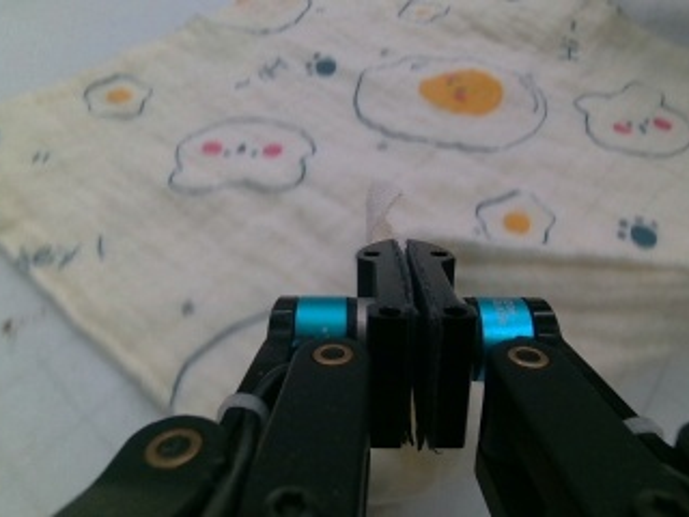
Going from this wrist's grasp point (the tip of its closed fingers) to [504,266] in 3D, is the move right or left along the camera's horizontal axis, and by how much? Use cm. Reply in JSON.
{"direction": "right", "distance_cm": 4.5}

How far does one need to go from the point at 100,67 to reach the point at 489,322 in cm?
22.5

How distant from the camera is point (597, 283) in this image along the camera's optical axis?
0.537 ft

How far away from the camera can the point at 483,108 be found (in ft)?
0.715

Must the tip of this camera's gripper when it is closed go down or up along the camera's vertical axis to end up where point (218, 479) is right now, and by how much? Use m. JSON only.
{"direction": "down", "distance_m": 0.018}

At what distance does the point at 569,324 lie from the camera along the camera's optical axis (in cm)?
15.4

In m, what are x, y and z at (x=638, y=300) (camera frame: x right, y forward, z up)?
(0.103, 0.161, -0.015)

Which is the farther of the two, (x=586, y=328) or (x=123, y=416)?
(x=586, y=328)

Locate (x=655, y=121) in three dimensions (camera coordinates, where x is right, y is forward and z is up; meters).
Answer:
(0.149, 0.219, 0.066)

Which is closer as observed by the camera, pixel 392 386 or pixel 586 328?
pixel 392 386

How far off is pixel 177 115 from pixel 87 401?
12.6 centimetres

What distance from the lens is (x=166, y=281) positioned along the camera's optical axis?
0.158 meters

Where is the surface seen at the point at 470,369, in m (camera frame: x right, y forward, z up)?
(0.022, 0.079, -0.019)

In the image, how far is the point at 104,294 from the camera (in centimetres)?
15.4

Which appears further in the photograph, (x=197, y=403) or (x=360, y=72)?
(x=360, y=72)

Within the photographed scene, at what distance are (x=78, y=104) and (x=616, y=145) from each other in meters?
0.241

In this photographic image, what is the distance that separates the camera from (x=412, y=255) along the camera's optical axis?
4.36 inches

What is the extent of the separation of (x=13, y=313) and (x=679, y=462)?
173 mm

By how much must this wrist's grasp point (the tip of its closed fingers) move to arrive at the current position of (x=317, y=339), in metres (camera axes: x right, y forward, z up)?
(-0.017, -0.037, -0.006)

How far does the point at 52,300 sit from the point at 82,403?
0.127 ft

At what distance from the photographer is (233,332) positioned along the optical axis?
148 millimetres

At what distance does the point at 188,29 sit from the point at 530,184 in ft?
0.624

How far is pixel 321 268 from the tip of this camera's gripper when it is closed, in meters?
0.054

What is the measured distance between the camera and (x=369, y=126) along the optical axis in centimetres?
20.7

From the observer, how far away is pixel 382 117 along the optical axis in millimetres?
211

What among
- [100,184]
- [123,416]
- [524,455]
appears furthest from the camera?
[100,184]

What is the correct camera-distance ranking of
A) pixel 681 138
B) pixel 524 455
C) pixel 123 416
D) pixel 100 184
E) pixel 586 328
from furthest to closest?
pixel 681 138 → pixel 100 184 → pixel 586 328 → pixel 123 416 → pixel 524 455
